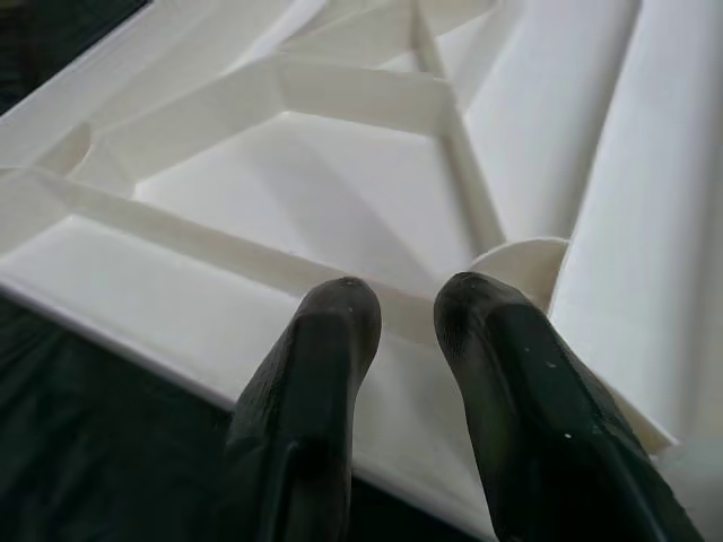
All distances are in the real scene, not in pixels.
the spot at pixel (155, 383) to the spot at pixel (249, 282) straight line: 1.7 in
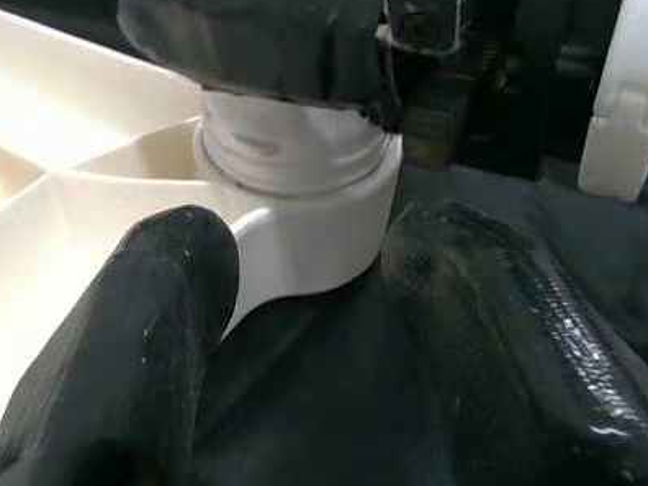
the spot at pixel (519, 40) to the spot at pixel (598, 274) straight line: 4.1 in
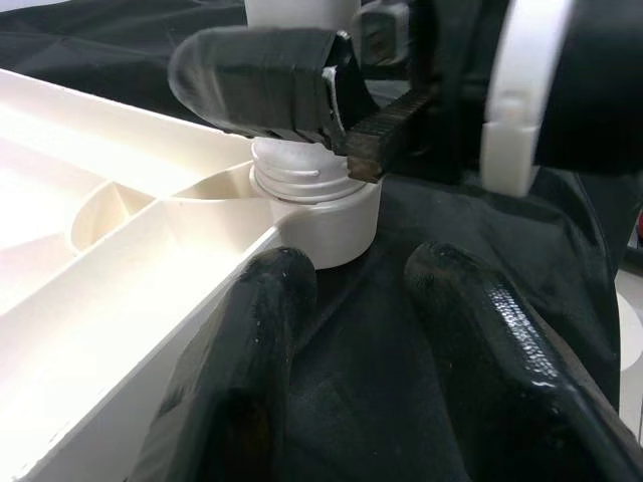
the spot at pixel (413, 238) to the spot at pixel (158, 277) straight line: 4.1 in
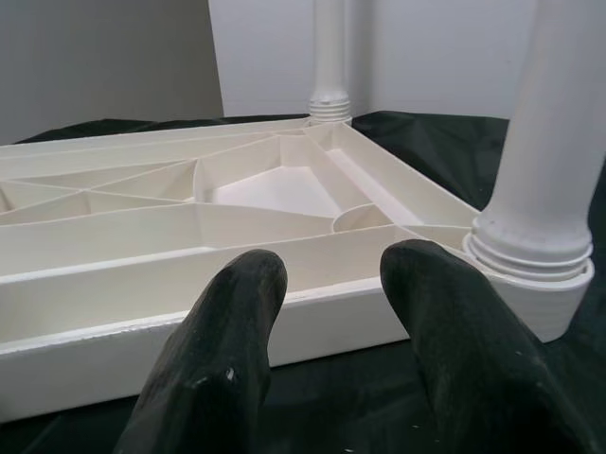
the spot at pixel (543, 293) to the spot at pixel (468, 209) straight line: 2.4 in
